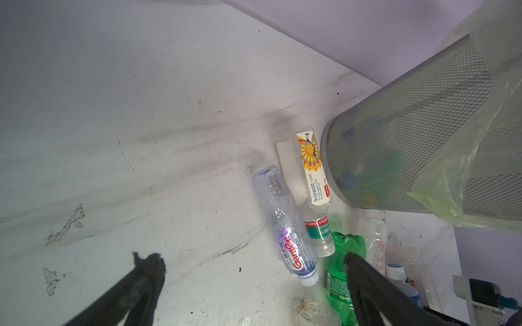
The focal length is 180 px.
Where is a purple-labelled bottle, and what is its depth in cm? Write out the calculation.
Pixel: (285, 225)
Edge pixels: (273, 233), (303, 220)
Apparent size = √((303 - 273)² + (233 - 220)²) = 33 px
Actual size ≈ 5.1 cm
Distance = focal length × actual size / apparent size = 180 × 5.1 / 33 = 27.8 cm
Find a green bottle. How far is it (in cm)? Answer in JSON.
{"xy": [336, 285], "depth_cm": 31.0}
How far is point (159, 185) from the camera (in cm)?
26.0
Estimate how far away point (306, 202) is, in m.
0.307
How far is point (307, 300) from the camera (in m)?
0.320
